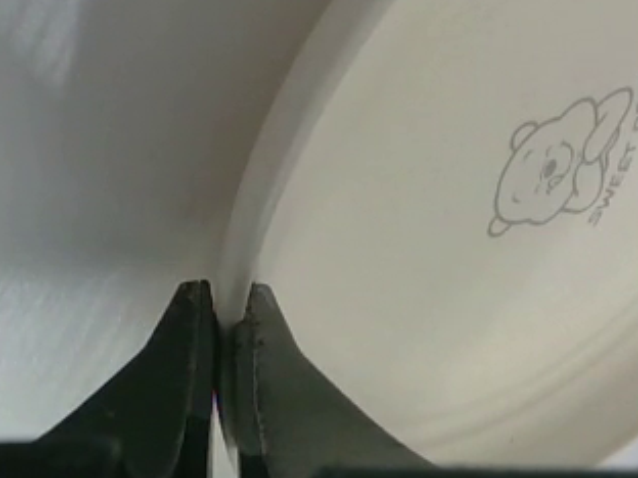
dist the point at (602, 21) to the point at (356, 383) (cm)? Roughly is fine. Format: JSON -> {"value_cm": 9}
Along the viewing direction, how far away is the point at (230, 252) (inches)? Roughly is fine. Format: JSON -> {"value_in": 6}
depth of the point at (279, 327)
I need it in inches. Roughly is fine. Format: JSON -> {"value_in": 5}
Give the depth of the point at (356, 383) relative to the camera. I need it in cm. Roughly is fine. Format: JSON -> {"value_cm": 19}
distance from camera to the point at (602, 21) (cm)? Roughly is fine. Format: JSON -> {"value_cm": 16}
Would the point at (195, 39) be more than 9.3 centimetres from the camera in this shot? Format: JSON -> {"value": true}
